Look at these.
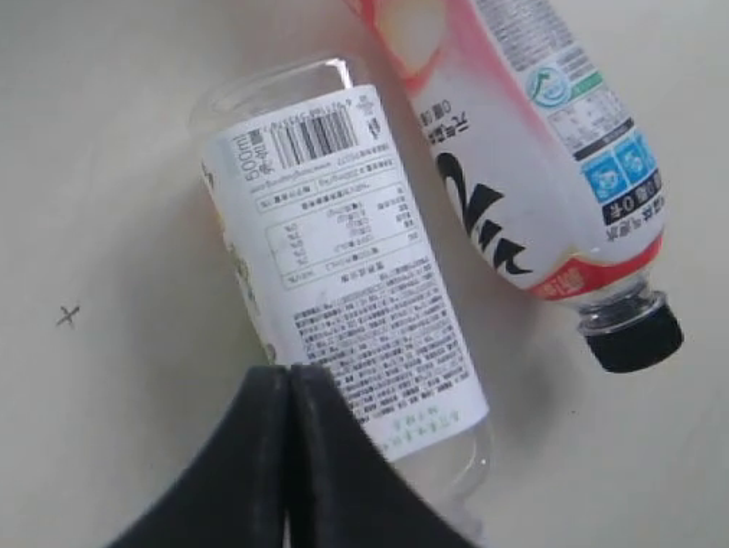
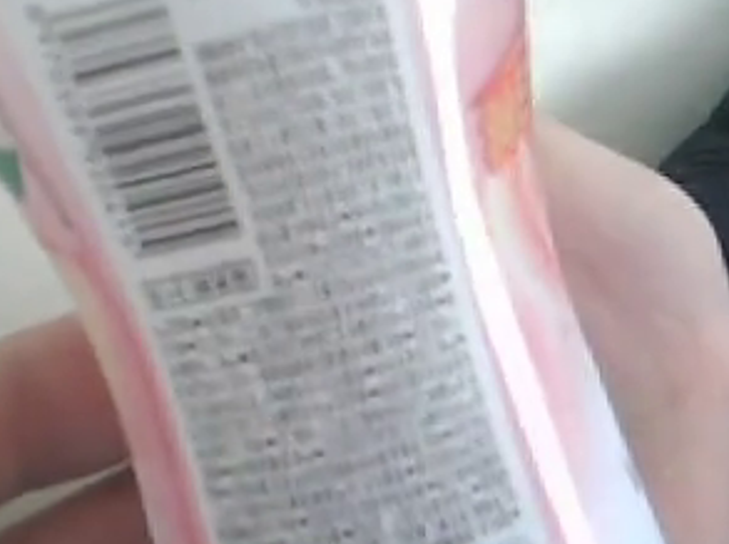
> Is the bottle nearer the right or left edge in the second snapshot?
Left.
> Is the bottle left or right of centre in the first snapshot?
Right.
